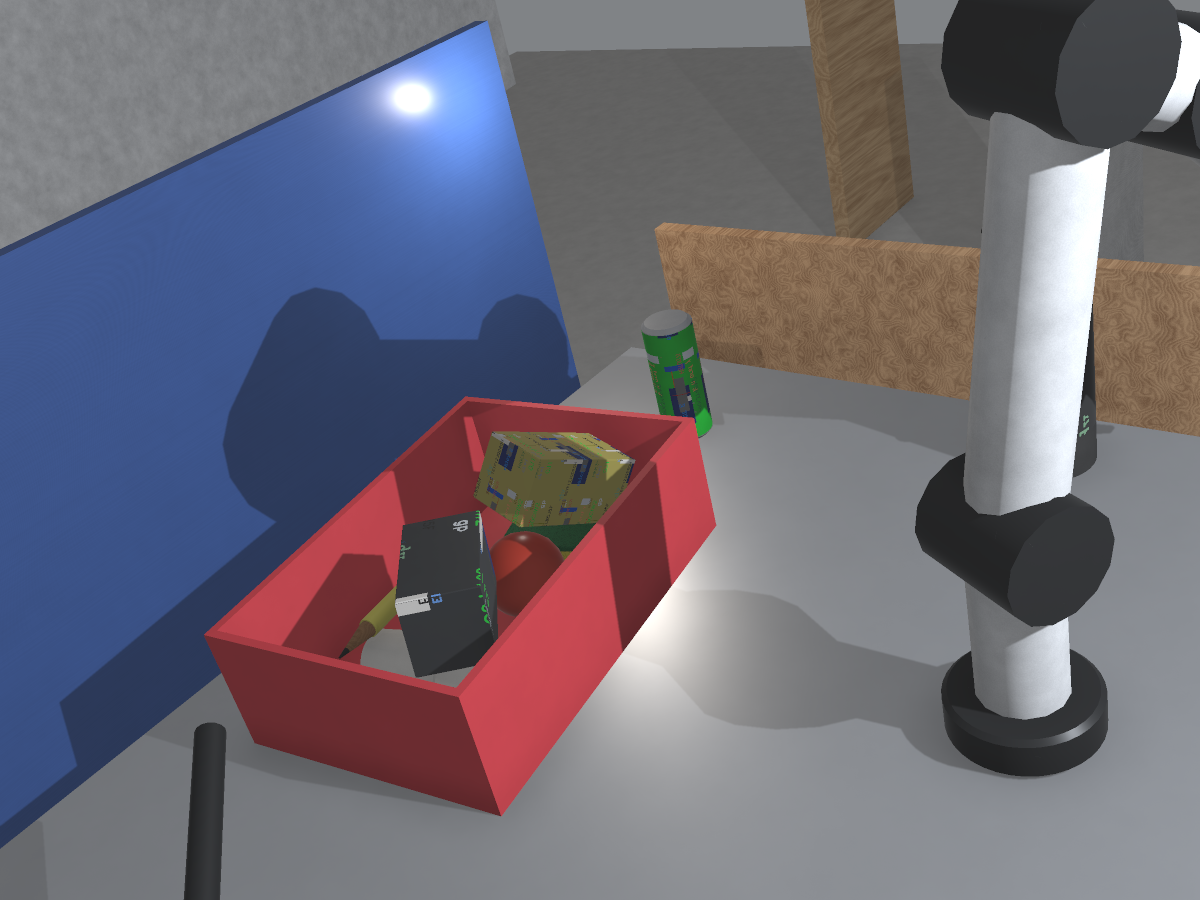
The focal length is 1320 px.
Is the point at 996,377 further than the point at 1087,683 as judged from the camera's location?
No

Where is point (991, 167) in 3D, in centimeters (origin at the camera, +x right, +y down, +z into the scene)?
(22.5, -16.2, 75.8)

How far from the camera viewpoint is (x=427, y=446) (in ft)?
4.172

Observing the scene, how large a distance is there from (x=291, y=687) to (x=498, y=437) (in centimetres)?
27.7

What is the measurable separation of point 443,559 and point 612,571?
0.143m

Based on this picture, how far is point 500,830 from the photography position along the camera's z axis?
3.205ft

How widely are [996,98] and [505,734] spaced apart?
56.0cm

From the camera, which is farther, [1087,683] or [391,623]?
[391,623]

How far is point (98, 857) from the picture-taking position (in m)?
1.046

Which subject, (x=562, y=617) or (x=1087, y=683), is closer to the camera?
(x=1087, y=683)

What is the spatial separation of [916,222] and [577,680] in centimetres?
329.2

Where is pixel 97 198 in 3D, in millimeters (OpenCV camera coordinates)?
(-1750, -876, 4592)

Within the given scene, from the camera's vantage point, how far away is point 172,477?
127.8 centimetres

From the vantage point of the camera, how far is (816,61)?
372.1 cm

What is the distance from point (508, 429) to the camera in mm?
1311

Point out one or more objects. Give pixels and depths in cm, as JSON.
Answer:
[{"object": "box", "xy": [446, 593], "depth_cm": 100.1}]

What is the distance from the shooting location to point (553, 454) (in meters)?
1.150

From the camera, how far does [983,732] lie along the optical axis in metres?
0.910
